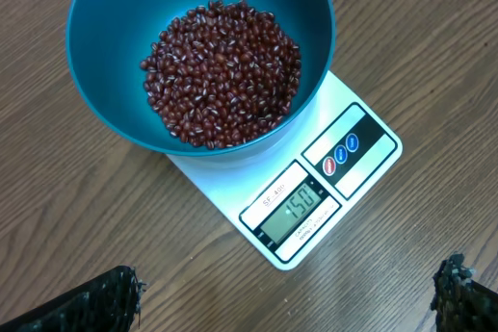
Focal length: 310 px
- In the camera on the hand, the blue bowl located at (114, 27) is how much up or down from the gripper center line?
- Up: 6.9 cm.
- Left or right: where is the display located at (302, 200) relative to the jaws?
- Right.
- In this image, is the white scale located at (285, 184) less than 29 cm from the tips of the fingers?
- Yep.
- Guess how far the display located at (302, 200) is from the lens.
- Approximately 26.0 cm.
- Along the direction of approach, how far does the blue bowl located at (114, 27) lie ahead of the tips?
- Approximately 17.8 cm.
- Which way to the blue bowl located at (114, 27) from the tool tip, left or right?
- Left.
